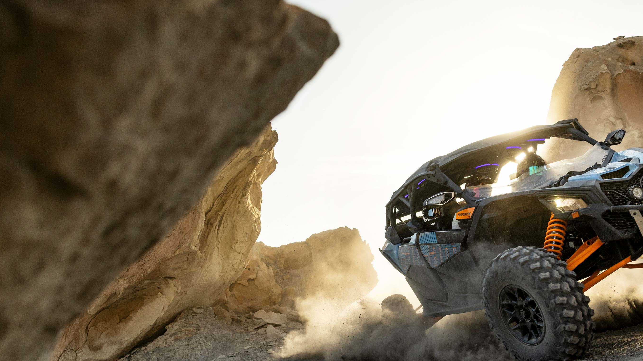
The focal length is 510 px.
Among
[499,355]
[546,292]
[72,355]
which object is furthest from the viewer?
[72,355]

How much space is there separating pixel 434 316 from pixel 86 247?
14.8 ft

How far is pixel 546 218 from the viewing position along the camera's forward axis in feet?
15.2

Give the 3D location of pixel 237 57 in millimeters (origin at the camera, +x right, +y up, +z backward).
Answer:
(-198, 290, -1229)

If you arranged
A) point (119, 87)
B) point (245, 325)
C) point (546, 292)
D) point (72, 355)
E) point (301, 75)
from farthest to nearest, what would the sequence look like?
point (245, 325) > point (72, 355) > point (546, 292) > point (301, 75) > point (119, 87)

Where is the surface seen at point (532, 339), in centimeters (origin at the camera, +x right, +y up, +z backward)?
(160, -121, -371)

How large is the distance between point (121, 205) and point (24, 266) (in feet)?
0.77

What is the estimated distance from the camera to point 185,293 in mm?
9522

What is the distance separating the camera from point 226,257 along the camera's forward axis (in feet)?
33.3

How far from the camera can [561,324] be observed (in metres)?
3.36

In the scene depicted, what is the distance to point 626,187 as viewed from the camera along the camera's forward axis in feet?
12.1

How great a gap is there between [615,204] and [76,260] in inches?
145

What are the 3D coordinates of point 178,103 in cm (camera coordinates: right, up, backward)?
(-31, 17, -114)

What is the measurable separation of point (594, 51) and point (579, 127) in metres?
8.84

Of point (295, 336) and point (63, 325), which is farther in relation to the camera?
point (295, 336)

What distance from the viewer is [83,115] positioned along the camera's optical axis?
3.17 ft

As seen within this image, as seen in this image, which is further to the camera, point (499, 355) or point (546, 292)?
point (499, 355)

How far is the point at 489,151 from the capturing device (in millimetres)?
5026

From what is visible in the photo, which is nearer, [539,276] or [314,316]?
[539,276]

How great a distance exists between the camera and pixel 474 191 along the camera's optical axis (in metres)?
4.68

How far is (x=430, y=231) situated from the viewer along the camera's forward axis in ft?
16.7

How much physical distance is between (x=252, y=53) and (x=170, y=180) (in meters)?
0.38

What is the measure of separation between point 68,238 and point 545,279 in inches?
126
